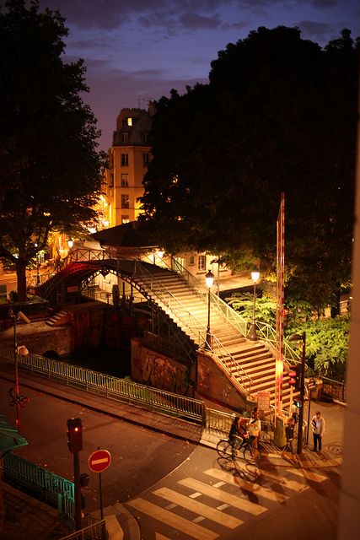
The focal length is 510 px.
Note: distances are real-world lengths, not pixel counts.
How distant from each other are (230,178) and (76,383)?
12.1 meters

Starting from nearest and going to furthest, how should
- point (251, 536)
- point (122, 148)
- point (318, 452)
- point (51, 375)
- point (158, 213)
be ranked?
point (251, 536) < point (318, 452) < point (51, 375) < point (158, 213) < point (122, 148)

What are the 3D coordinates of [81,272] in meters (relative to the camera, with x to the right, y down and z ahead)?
(-7.34, 0.22, 37.88)

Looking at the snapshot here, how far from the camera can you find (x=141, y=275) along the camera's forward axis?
30062 mm

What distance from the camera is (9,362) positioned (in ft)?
87.9

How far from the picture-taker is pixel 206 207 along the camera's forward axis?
25.4 metres

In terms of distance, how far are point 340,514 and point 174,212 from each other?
25.0m

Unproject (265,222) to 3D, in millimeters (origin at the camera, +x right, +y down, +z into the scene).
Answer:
(4092, -2267, 24219)

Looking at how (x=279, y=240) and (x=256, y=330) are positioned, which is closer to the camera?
(x=279, y=240)

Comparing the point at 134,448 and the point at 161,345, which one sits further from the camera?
the point at 161,345

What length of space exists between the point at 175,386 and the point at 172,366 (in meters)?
1.00

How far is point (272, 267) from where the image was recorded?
2639 cm

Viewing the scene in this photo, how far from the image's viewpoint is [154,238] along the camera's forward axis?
2952cm

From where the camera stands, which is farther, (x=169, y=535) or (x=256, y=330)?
(x=256, y=330)

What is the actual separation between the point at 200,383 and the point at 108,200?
4912 cm

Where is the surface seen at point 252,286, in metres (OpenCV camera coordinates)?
(5.97, 1.35, 41.94)

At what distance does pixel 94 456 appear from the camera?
1142cm

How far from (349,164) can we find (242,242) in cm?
621

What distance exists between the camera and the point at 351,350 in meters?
2.95

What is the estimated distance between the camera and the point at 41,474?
1347 cm

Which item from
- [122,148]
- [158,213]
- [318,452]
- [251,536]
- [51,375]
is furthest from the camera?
[122,148]

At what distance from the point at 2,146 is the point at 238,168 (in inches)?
521

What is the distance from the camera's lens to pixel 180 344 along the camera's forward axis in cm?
2578
